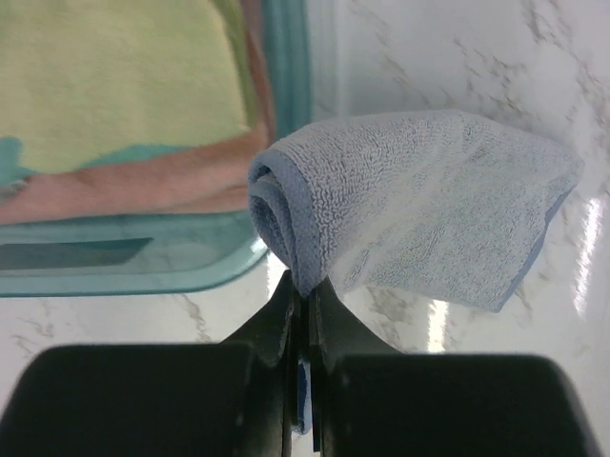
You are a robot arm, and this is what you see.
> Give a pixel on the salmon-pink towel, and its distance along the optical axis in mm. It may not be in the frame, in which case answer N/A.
[143, 181], 262 millimetres
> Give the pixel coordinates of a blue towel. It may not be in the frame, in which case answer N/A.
[419, 205]
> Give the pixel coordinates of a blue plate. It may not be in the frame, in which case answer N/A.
N/A
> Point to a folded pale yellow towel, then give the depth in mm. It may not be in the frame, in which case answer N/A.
[114, 86], 233 millimetres
